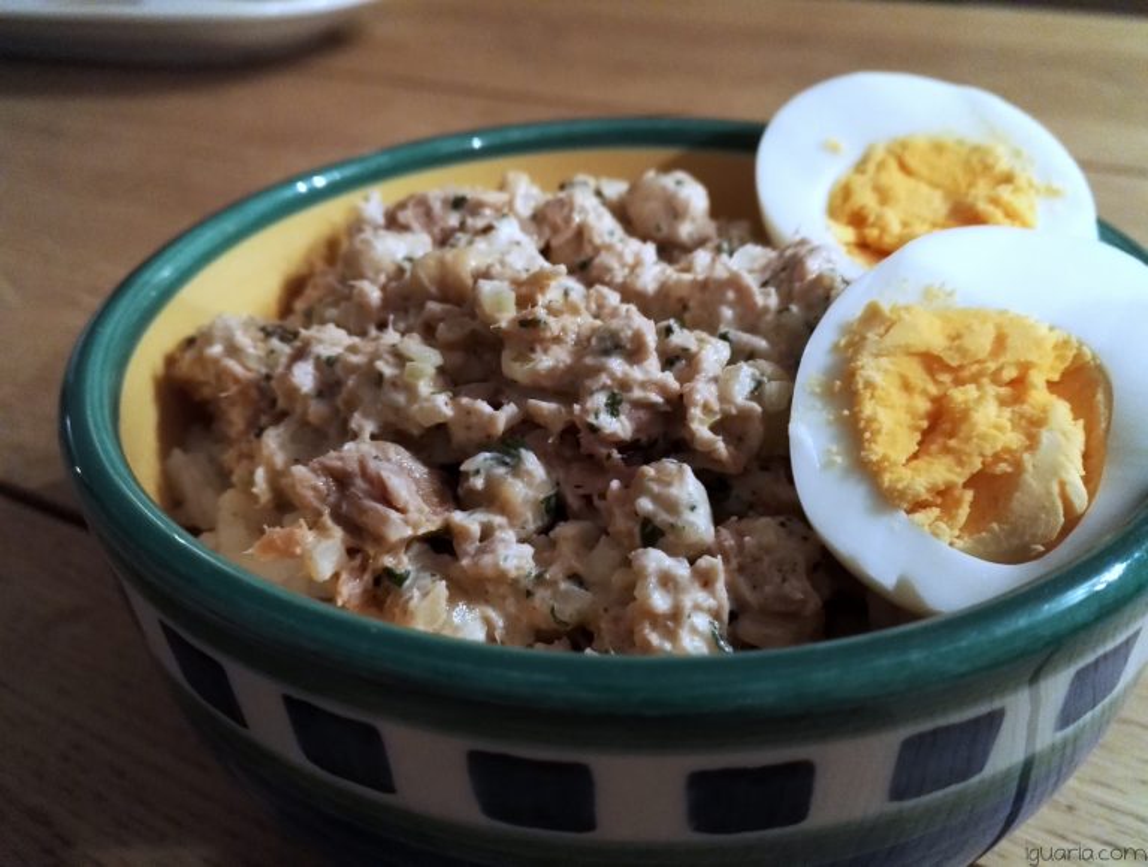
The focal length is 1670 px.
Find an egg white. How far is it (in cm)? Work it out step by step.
Position in the image: (888, 117)
Opposite edges: (760, 150), (1065, 150)
Size in the image = 1065 - 760 = 305 px
Physical size ≈ 4.9 cm
Depth = focal length · physical size / size in the image = 1670 · 4.9 / 305 = 26.8 cm
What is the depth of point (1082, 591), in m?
0.175
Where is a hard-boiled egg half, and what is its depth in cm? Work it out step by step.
Position in the image: (909, 168)
Opposite edges: (757, 162), (1082, 174)
Size in the image = √((1082 - 757)² + (174 - 162)²) = 325 px
Physical size ≈ 5.1 cm
Depth = focal length · physical size / size in the image = 1670 · 5.1 / 325 = 26.2 cm
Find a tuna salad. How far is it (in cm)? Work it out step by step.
Position in the image: (525, 422)
Opposite edges: (172, 380), (782, 440)
Size in the image = √((782 - 172)² + (440 - 380)²) = 613 px
Physical size ≈ 7.9 cm
Depth = focal length · physical size / size in the image = 1670 · 7.9 / 613 = 21.5 cm
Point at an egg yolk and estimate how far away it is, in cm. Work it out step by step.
Position in the image: (976, 425)
Opposite edges: (854, 323), (1084, 508)
Size in the image = √((1084 - 854)² + (508 - 323)²) = 295 px
Physical size ≈ 3.6 cm
Depth = focal length · physical size / size in the image = 1670 · 3.6 / 295 = 20.4 cm
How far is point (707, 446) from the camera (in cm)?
20.9
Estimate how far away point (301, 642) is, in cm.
17.5
